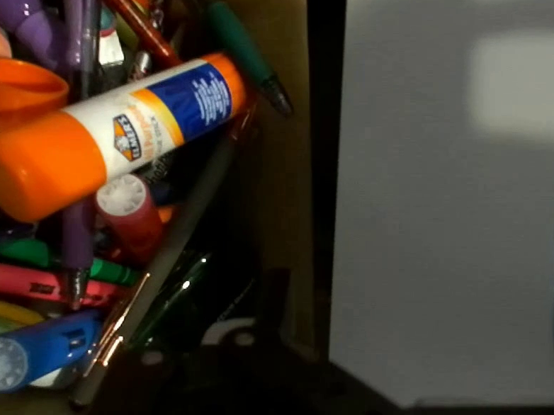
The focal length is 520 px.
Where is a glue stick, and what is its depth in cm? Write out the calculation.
Position in the image: (45, 162)
Edge pixels: (98, 96), (127, 173)
Size in pixels = √((127 - 98)² + (173 - 96)²) = 82 px
True size ≈ 2.6 cm
Distance = focal length × true size / size in pixels = 520 × 2.6 / 82 = 16.5 cm
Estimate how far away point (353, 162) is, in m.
0.19
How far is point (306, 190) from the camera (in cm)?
21.8
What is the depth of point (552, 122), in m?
0.14
